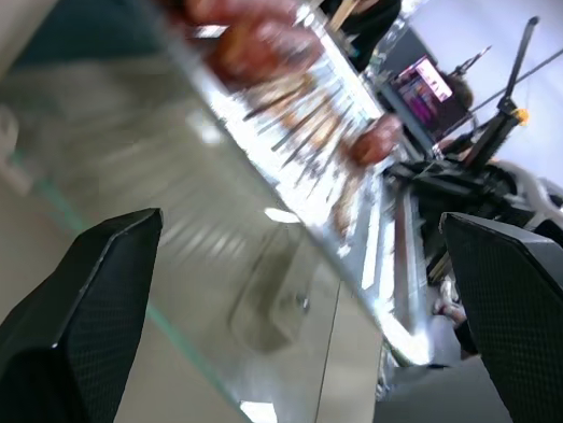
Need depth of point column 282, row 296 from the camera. 24.2 centimetres
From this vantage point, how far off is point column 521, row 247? 7.6 centimetres
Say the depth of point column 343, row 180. 20.3 centimetres
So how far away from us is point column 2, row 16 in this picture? 10.4 centimetres
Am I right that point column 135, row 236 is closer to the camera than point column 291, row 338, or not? yes
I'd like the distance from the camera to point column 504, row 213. 26.4 centimetres
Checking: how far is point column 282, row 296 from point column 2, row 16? 18.3 centimetres
